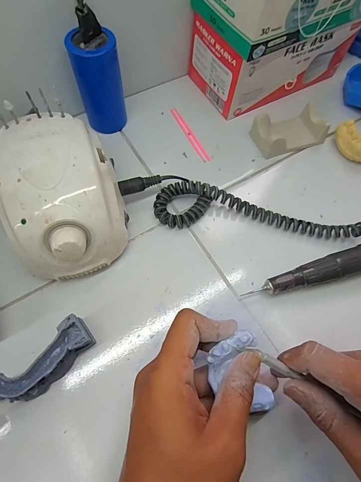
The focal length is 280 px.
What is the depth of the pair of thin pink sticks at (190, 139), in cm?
36.5
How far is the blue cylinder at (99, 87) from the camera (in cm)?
31.4
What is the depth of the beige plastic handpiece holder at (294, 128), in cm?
36.0
